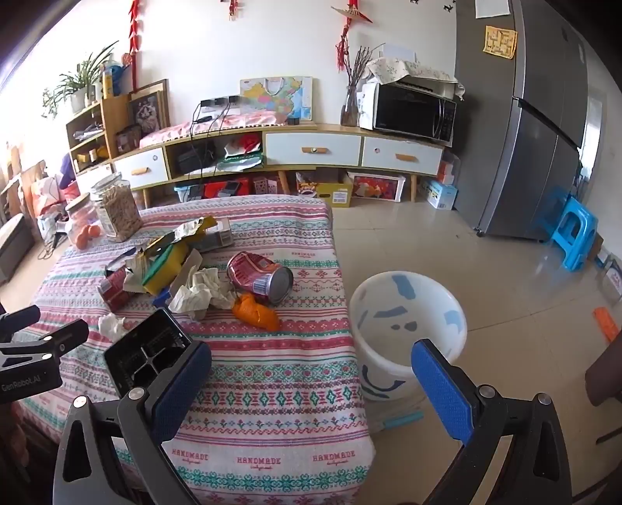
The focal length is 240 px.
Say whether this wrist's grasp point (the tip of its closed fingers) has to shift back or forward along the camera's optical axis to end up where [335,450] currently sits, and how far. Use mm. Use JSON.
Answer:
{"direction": "forward", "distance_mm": 54}

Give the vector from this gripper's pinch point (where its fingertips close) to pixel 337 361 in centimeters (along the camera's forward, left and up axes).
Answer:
(13.4, -2.7, -6.6)

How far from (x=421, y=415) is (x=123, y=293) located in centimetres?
55.7

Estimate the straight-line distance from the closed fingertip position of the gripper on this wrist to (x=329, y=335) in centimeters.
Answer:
17.0

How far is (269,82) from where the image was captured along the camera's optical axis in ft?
3.322

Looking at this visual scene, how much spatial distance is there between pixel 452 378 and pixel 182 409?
0.100 metres

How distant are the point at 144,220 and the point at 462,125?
5.317 feet

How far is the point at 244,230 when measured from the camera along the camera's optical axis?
1.500 ft

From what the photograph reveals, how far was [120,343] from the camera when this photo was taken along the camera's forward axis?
210 millimetres

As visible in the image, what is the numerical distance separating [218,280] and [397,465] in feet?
1.758

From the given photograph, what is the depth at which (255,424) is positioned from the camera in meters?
0.198

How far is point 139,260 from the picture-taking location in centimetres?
29.0

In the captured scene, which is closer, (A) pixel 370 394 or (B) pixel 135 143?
(A) pixel 370 394

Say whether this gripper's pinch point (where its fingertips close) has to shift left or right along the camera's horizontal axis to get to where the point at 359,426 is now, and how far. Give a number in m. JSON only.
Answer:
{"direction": "right", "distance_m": 0.047}

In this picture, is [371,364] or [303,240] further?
[303,240]

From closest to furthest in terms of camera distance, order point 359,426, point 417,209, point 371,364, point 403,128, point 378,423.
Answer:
point 359,426
point 371,364
point 378,423
point 403,128
point 417,209

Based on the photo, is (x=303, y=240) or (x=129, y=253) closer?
(x=129, y=253)

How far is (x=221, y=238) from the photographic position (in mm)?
394

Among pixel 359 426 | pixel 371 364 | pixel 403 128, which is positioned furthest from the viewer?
pixel 403 128

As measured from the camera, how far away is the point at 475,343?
24.49 inches

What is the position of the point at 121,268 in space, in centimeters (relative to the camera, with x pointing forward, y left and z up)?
(27.4, 28.5, 0.7)

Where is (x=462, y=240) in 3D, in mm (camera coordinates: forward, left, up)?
(1070, -783, 174)

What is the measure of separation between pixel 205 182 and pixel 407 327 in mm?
1220

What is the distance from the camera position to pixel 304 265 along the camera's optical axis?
38.7 centimetres

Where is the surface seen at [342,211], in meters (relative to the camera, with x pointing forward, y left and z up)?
(1.192, -0.154, 0.315)

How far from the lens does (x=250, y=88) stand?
3.355ft

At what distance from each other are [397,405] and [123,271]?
518mm
